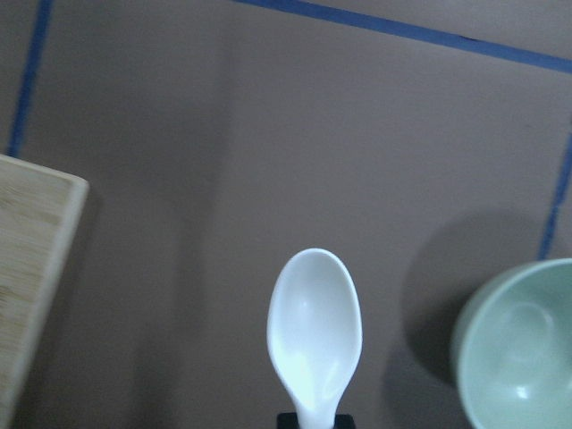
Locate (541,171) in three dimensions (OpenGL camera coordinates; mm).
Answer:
(192, 35, -313)

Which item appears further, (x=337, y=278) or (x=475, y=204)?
(x=475, y=204)

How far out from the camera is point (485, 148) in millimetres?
310

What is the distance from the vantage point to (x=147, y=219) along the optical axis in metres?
0.30

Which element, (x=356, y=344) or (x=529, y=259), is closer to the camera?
(x=356, y=344)

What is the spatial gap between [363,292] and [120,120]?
0.22 meters

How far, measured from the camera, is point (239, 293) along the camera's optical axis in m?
0.31

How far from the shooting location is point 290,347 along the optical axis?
0.507 feet

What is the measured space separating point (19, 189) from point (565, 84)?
0.40 metres

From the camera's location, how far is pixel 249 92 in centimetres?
30.1

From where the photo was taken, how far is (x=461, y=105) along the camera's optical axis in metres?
0.31

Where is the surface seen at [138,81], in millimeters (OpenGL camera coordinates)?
(-106, 97, -298)

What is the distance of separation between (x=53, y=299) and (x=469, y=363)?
12.07 inches

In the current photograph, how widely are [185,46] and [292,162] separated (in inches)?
4.45

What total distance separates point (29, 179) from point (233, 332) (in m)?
0.18

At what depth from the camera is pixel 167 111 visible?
300 mm

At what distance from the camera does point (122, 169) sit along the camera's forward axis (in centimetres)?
30.0

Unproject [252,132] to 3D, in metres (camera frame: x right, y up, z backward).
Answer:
(-0.025, 0.061, -0.303)

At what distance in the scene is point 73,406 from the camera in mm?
307

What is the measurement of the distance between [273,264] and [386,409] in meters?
0.14
